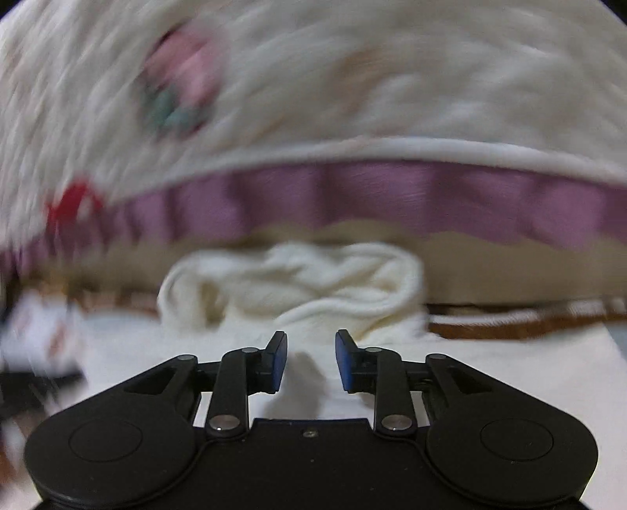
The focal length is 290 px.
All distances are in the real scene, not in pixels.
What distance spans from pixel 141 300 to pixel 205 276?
166 mm

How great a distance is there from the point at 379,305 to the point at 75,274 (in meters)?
0.500

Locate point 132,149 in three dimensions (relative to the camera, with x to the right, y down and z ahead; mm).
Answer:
(-137, -92, 177)

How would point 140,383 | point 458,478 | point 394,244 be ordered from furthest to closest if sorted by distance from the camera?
point 394,244 > point 140,383 > point 458,478

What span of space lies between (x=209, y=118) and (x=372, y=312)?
16.0 cm

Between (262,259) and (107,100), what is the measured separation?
17.8 cm

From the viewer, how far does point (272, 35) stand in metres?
0.109

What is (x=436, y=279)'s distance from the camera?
20.7 cm

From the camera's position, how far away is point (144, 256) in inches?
11.12

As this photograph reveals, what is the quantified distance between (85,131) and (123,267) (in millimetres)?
191

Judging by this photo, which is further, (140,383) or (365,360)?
(365,360)

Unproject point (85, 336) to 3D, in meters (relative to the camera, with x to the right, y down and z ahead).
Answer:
(-0.316, 0.092, 0.308)

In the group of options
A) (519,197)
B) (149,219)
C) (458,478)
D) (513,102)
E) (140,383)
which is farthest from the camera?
(149,219)

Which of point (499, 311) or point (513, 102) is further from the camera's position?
point (499, 311)

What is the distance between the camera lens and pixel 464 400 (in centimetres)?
6.0

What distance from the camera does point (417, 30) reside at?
0.093 m

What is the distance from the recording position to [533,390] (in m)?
0.151

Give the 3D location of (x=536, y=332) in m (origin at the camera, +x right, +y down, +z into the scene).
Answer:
(0.179, 0.050, 0.179)

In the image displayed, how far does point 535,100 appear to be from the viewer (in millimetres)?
95

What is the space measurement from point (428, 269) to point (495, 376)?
9.5 centimetres

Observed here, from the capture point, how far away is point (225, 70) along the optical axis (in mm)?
127

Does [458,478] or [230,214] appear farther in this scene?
[230,214]

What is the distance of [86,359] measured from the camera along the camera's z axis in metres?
0.278
